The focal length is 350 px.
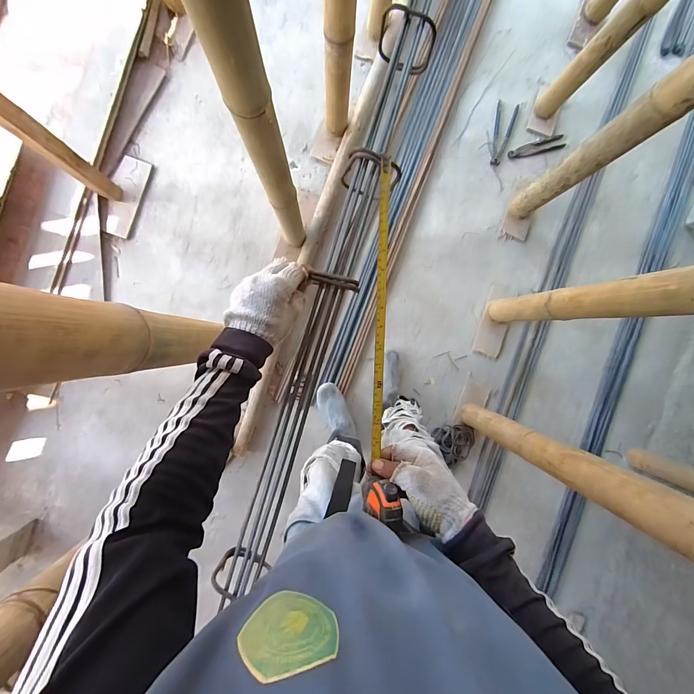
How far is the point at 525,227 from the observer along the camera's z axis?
1.374 m

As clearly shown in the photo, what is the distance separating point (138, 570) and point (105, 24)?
201.7 centimetres

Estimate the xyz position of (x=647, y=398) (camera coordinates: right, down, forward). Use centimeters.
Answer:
(116.2, 19.8, 135.2)

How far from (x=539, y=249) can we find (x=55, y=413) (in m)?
2.042

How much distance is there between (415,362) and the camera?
1388 millimetres

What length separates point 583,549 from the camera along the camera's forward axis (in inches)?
56.96

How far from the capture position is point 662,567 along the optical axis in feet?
3.931

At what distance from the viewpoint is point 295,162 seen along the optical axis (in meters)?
1.379

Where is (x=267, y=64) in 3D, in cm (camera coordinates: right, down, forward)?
(-31.1, -110.2, 136.3)

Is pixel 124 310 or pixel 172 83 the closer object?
pixel 124 310

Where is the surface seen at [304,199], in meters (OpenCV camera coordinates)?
(-0.167, -0.587, 1.390)

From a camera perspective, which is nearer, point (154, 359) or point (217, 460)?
point (217, 460)

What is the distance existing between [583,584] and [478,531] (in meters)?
1.499

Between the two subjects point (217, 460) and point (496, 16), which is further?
point (496, 16)

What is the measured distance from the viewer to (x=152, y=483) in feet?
1.023

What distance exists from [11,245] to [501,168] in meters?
1.891

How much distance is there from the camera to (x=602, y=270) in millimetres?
1343

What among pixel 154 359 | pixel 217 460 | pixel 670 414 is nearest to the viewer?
pixel 217 460

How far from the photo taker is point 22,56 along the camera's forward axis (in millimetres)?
1378

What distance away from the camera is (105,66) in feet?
4.359

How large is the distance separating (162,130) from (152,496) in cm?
158.3

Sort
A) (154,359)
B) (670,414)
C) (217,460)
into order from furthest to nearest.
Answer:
(670,414) > (154,359) > (217,460)

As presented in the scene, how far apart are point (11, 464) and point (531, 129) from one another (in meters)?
2.490
